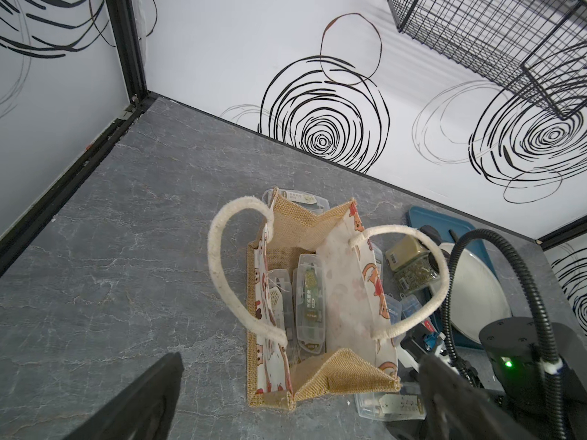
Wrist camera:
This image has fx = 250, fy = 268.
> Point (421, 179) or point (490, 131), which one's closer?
point (490, 131)
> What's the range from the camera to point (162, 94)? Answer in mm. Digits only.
586
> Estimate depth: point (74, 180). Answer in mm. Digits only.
415
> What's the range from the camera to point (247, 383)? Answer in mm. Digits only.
321
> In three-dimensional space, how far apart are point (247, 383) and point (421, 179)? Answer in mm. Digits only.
610
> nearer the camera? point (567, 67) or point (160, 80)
point (567, 67)
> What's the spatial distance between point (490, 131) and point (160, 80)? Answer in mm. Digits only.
756
